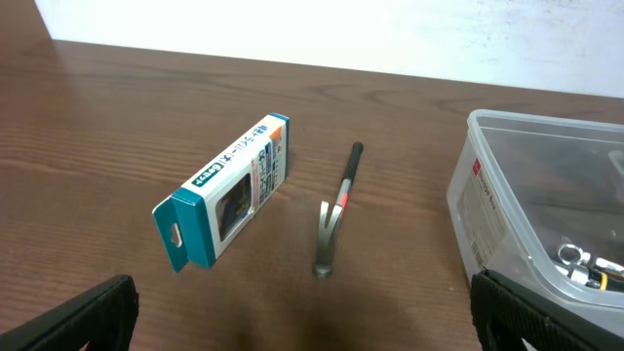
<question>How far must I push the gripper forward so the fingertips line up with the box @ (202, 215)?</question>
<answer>118 mm more.</answer>
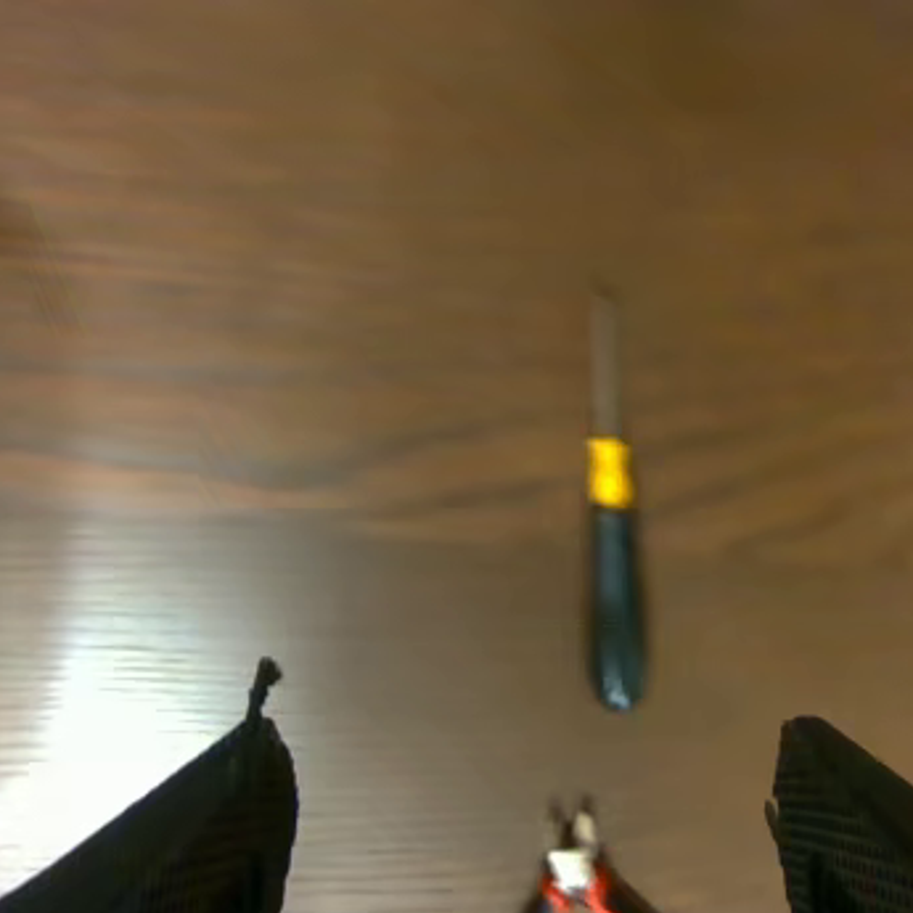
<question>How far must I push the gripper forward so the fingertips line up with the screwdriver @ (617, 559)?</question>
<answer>196 mm more.</answer>
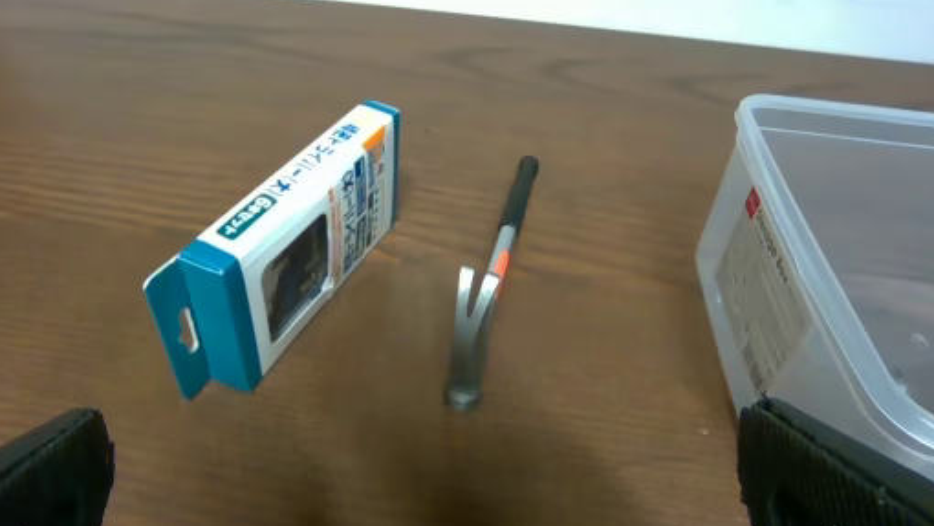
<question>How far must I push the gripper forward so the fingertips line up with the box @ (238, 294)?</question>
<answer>120 mm more.</answer>
